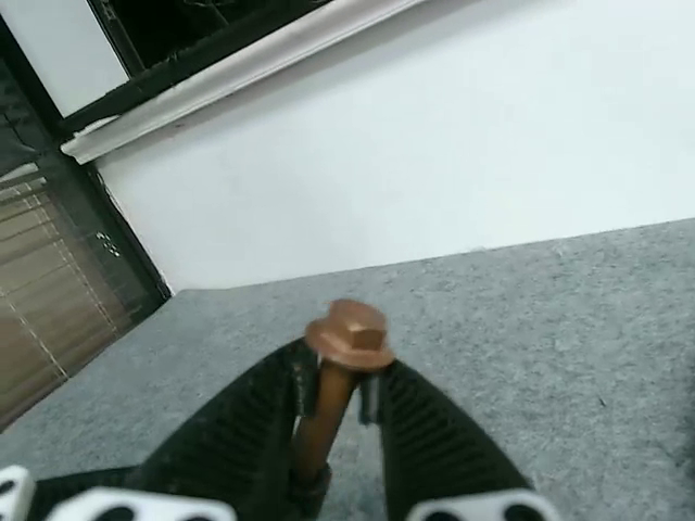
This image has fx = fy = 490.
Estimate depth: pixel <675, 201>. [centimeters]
40.9

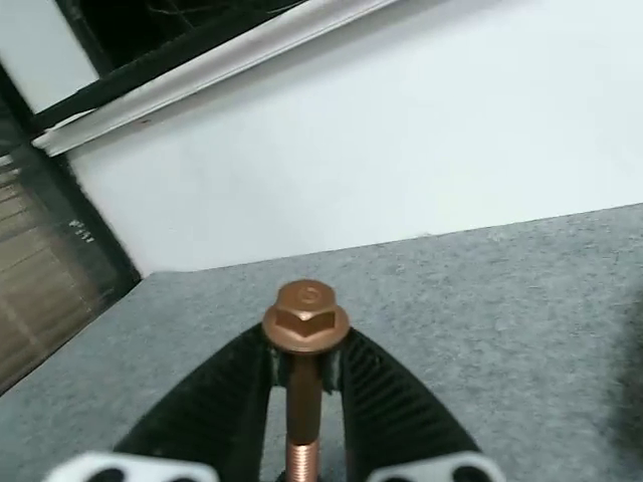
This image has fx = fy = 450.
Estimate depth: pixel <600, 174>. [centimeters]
41.5

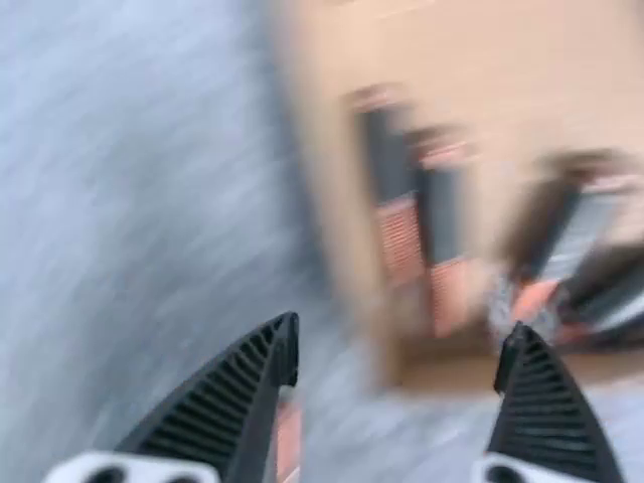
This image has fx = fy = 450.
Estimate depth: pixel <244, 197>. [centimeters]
19.6

